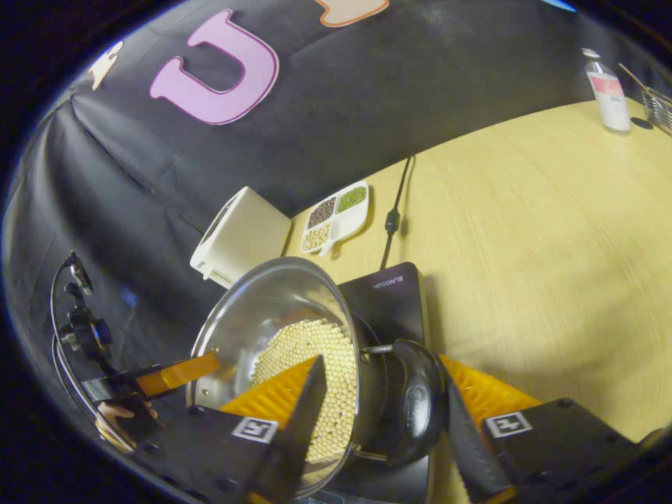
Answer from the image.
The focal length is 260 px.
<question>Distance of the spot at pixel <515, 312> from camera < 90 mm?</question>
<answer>No.</answer>
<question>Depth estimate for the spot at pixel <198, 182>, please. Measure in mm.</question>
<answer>514 mm.</answer>
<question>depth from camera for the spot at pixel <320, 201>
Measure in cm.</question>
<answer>57.0 cm.</answer>
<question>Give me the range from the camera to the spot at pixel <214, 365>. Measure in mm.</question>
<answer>266 mm.</answer>
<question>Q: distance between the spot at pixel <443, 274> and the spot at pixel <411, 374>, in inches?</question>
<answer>7.2 in.</answer>
